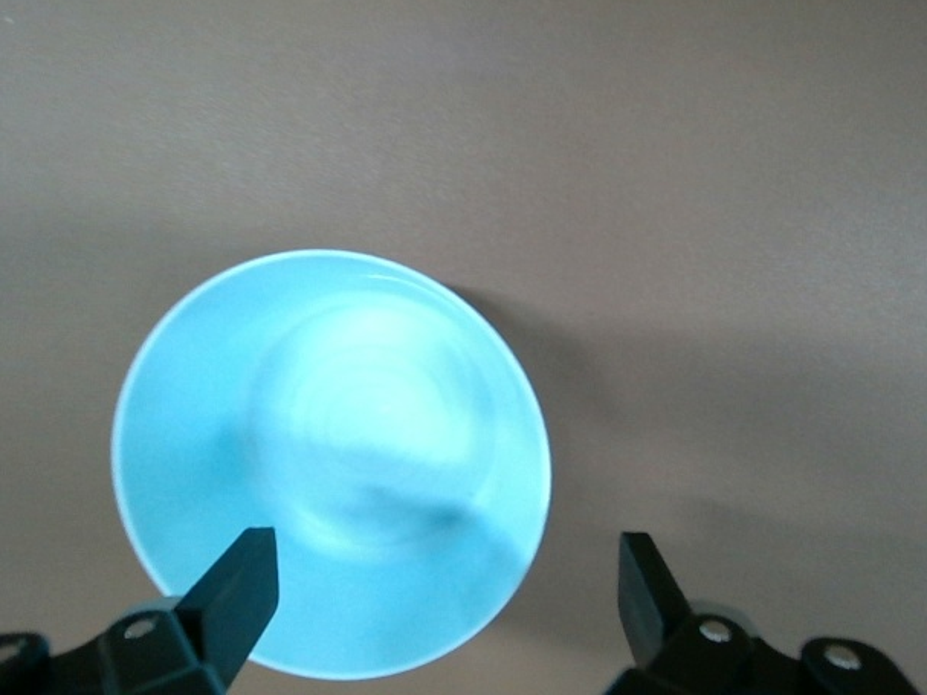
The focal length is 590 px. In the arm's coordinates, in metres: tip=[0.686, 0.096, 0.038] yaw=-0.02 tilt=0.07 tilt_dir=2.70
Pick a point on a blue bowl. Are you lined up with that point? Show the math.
Blue bowl: pixel (324, 397)
Where the gripper would land: (464, 506)
Error right in the image ≈ -0.046 m
Error up in the image ≈ 0.035 m
Image right, in the arm's axes = (cos(yaw), sin(yaw)) = (cos(-0.02), sin(-0.02)) = (1.000, -0.020)
Image up, in the arm's axes = (-sin(yaw), cos(yaw)) = (0.020, 1.000)
Move = error right × image right + error up × image up = -0.046 × (1.000, -0.020) + 0.035 × (0.020, 1.000) = (-0.045, 0.036) m
Target = tip + move = (0.686, 0.096) + (-0.045, 0.036) = (0.641, 0.132) m
Length of the move = √((-0.045)² + 0.036²) = 0.058 m
Lined up (within 0.02 m)? 0.058 ≥ 0.02, so no
